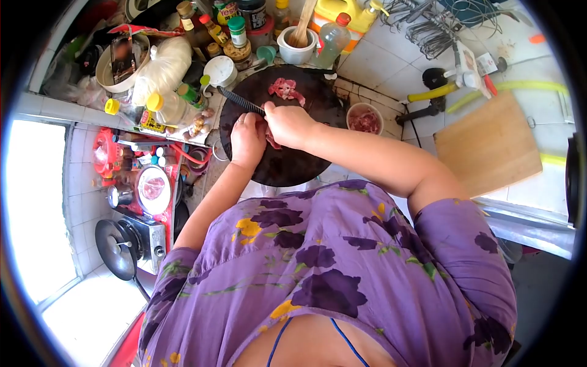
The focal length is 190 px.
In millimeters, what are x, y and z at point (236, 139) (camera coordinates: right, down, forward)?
(-119, -84, 371)

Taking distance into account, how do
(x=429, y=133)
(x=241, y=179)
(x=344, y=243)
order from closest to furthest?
(x=344, y=243), (x=241, y=179), (x=429, y=133)

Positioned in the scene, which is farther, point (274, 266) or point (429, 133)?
point (429, 133)

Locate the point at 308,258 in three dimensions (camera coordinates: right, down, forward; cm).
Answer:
(1.5, 8.1, 18.3)

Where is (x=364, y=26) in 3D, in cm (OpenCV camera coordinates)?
(17.0, -37.6, 31.9)

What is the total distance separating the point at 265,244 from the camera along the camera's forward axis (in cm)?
19.9

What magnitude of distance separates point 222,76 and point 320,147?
29.6 centimetres

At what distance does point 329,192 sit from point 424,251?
0.157m

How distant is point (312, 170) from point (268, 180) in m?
0.112

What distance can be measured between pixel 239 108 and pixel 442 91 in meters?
0.502

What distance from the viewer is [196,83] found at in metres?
0.372

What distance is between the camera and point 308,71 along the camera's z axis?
1.585 ft

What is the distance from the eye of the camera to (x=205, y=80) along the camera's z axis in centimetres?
38.0

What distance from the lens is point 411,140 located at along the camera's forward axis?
73.7cm

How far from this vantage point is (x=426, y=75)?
1.486ft

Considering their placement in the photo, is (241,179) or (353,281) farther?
(241,179)

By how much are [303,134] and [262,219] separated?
0.546 ft

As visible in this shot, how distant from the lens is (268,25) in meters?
0.361

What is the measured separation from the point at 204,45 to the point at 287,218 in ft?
1.569

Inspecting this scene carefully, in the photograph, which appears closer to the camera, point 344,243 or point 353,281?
point 353,281

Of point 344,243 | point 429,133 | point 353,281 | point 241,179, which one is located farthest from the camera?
point 429,133

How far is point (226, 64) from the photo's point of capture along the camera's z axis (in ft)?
1.209

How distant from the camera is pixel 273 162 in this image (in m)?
0.458
